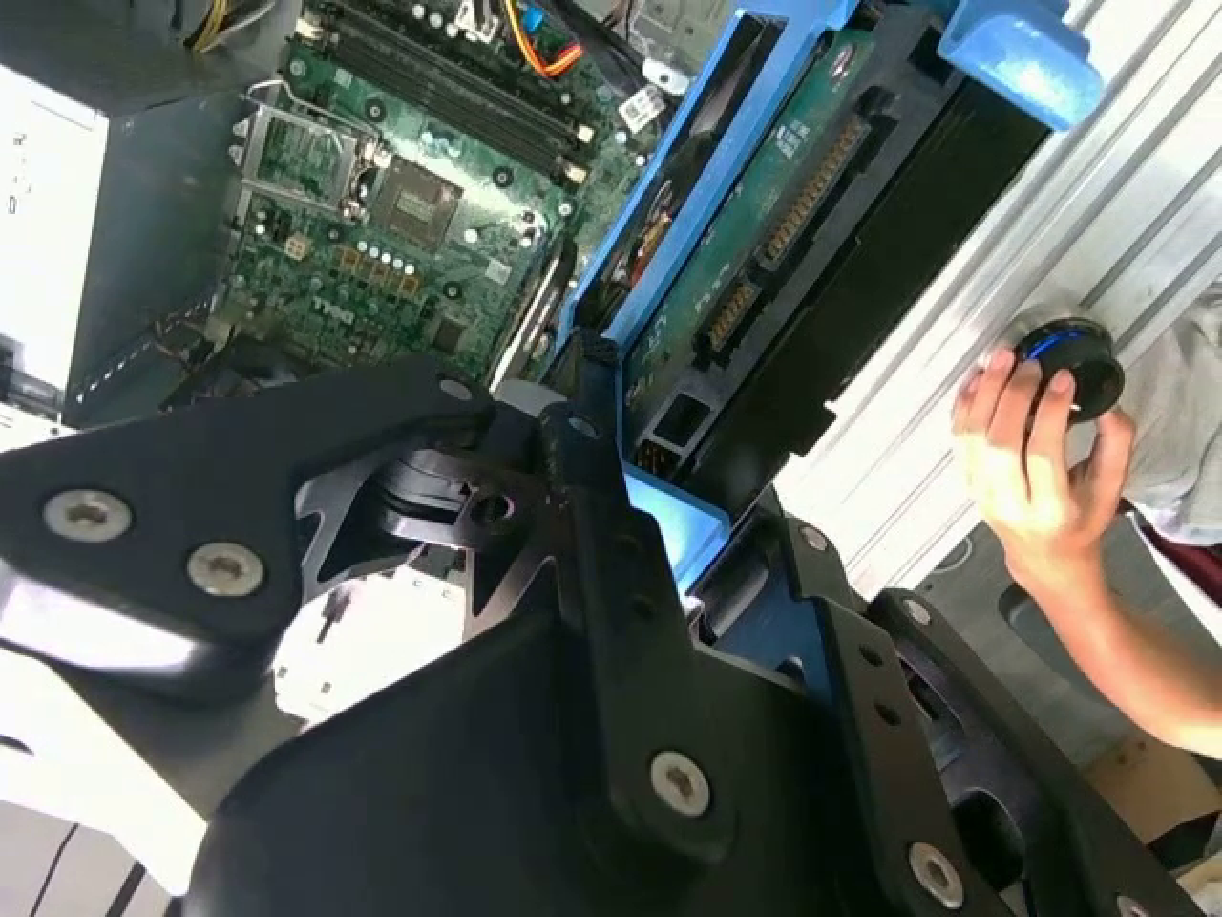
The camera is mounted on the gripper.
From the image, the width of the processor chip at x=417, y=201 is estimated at 4.1 centimetres.
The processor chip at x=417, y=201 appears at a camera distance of 42.7 centimetres.
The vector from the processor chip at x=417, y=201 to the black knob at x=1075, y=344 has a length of 39.3 centimetres.
